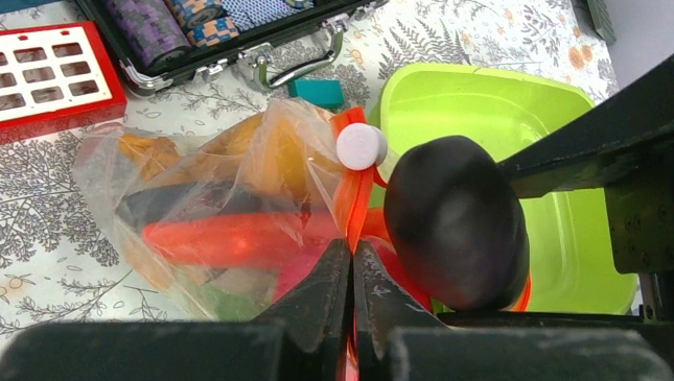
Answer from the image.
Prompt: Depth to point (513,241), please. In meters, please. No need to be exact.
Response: 0.14 meters

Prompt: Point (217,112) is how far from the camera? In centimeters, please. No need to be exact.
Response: 39 centimeters

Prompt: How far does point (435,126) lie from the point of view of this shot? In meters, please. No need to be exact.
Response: 0.51 meters

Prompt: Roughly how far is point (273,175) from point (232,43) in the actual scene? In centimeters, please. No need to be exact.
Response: 24 centimeters

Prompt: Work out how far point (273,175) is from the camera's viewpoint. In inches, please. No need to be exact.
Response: 6 inches

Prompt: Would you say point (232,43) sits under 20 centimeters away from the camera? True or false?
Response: False

